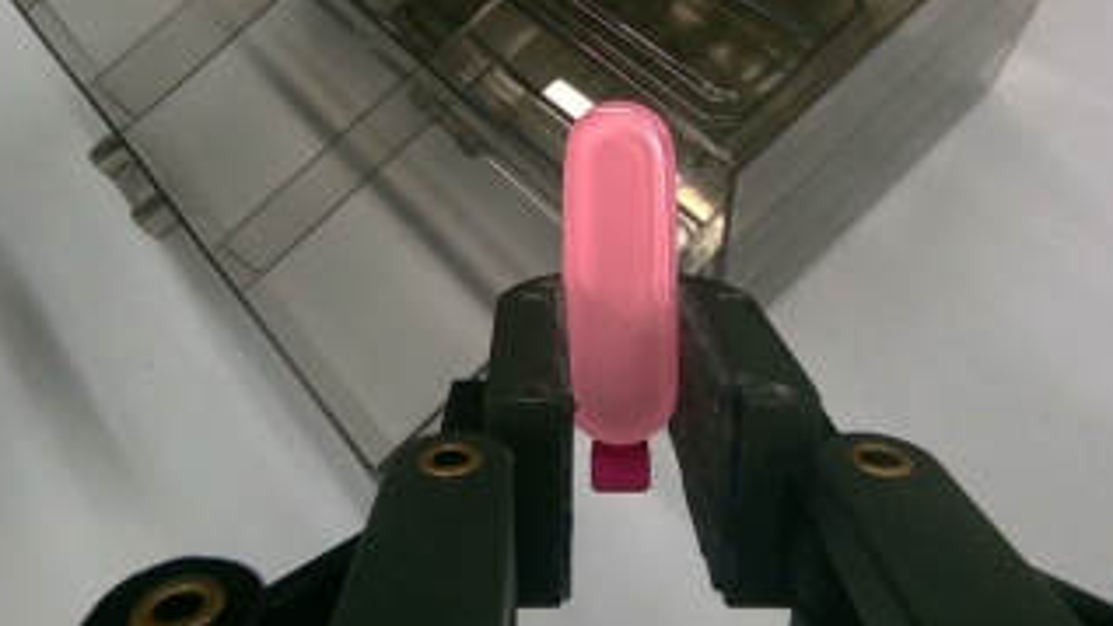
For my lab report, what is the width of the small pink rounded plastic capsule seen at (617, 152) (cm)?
Maybe 1.3 centimeters.

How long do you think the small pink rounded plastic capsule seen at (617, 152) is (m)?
Looks like 0.046 meters.

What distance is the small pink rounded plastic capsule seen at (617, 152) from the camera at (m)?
About 0.086 meters from the camera.

